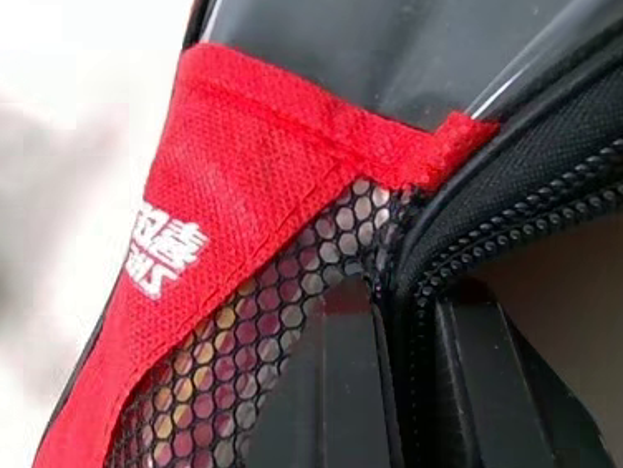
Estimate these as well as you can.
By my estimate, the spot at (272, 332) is 4 inches from the camera.
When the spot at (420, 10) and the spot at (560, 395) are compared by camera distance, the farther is the spot at (420, 10).
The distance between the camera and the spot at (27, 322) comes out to 10 inches.
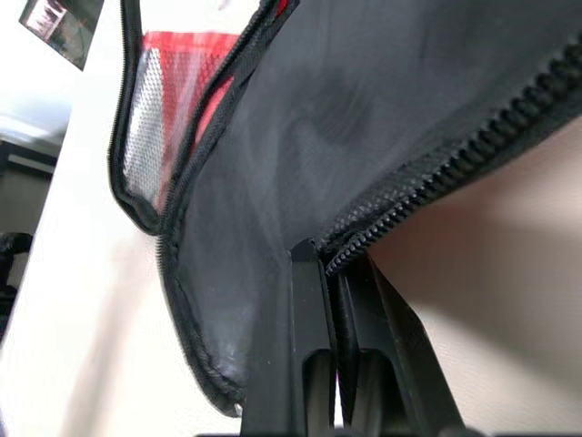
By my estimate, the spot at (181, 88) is 8 inches from the camera.
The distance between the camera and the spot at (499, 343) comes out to 3 inches.
